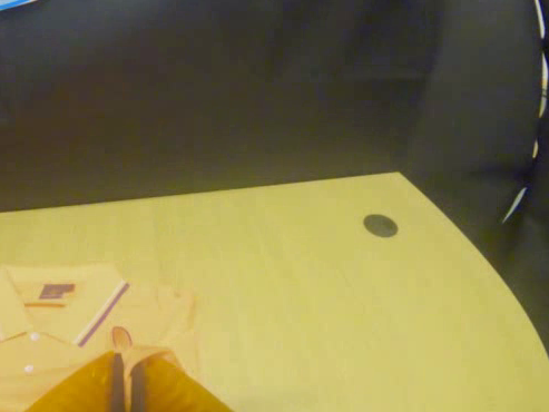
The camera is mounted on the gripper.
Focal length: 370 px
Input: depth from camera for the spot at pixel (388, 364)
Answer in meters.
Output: 0.32 m
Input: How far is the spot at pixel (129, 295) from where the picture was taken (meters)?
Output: 0.35 m
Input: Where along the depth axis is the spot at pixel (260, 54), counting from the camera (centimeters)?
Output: 42 cm
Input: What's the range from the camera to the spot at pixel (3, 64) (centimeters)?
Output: 30 cm
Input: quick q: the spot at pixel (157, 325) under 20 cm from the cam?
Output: nope
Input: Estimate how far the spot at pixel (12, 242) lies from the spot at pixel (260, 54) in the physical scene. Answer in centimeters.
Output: 45 cm
